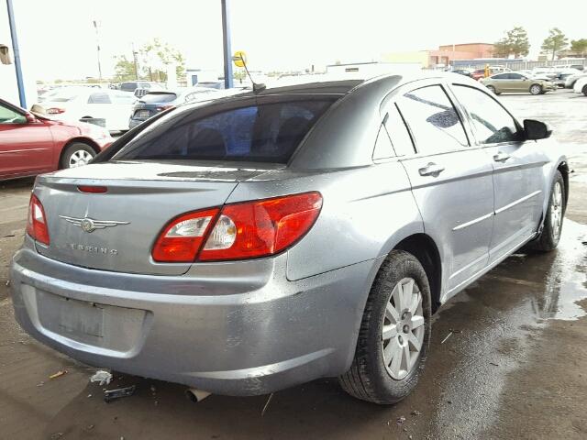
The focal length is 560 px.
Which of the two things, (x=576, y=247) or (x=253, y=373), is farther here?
(x=576, y=247)

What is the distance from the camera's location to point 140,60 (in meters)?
77.8

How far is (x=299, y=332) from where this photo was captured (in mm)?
2102

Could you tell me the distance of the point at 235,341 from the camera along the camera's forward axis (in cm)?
202

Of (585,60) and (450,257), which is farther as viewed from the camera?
(585,60)

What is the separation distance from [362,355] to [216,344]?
0.69 meters

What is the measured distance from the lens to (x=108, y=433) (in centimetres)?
250

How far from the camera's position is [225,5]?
1154 cm

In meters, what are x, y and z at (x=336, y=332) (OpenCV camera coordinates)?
(0.17, 0.45, 2.22)

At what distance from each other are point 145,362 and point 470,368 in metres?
1.78

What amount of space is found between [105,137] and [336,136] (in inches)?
316

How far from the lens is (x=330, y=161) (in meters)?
2.39

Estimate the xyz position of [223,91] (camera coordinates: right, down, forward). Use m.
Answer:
(-0.44, -0.81, 3.47)

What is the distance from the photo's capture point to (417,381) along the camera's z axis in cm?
280

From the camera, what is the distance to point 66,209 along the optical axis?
2398mm

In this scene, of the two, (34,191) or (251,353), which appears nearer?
(251,353)

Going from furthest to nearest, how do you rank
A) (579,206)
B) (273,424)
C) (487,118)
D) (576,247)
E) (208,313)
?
(579,206)
(576,247)
(487,118)
(273,424)
(208,313)

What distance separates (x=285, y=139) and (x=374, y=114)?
45 centimetres

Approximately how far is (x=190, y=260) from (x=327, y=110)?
102 cm

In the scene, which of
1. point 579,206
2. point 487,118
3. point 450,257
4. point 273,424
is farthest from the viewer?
point 579,206

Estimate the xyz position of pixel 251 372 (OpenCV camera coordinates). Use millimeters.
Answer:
(-154, 564, 2053)

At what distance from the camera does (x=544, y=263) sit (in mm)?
4742

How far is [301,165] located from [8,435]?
1.79 metres
